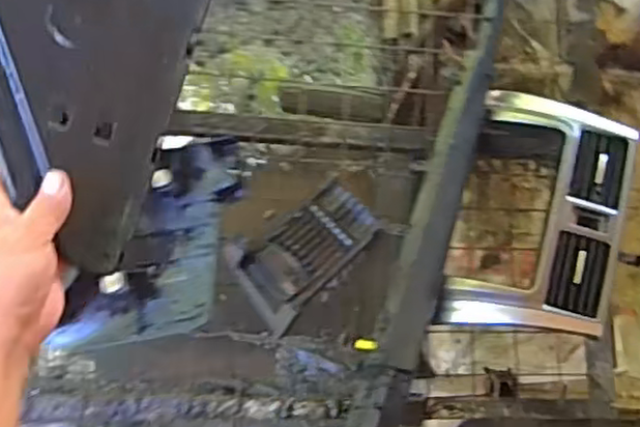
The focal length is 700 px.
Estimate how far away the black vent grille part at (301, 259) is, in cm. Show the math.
Endpoints: (247, 296), (374, 215)
Physical span ~ 18.1 cm
Span in the image = sqrt((374 - 247)**2 + (296 - 215)**2) = 151 px
Depth = focal length * physical span / span in the image = 700 * 18.1 / 151 = 83.9 cm
